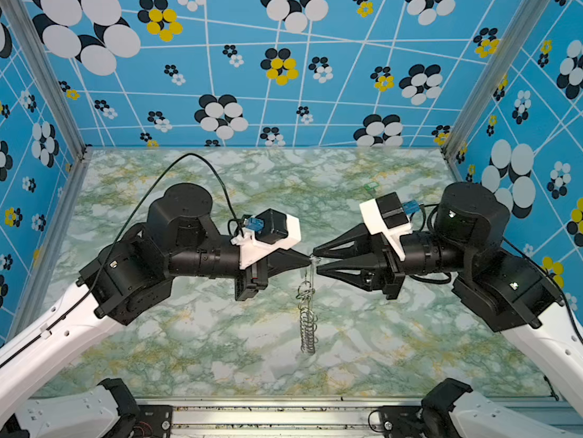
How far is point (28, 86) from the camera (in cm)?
98.7
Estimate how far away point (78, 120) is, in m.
1.17
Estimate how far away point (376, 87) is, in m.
1.10
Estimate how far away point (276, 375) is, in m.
0.81
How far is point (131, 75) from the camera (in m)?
1.06
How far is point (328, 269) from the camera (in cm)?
51.8
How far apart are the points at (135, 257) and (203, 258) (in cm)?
8.2
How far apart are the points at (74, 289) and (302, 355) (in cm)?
57.0
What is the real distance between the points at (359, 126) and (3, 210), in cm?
98.8
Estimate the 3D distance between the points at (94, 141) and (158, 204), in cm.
90.7
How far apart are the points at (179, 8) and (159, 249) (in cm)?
70.3
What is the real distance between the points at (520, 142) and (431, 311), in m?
0.47
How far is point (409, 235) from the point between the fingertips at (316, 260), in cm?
12.7
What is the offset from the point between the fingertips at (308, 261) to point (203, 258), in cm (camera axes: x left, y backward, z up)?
14.0, 5.6, 1.5
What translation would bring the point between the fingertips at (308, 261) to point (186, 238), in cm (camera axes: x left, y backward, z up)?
15.6, 9.6, 4.5
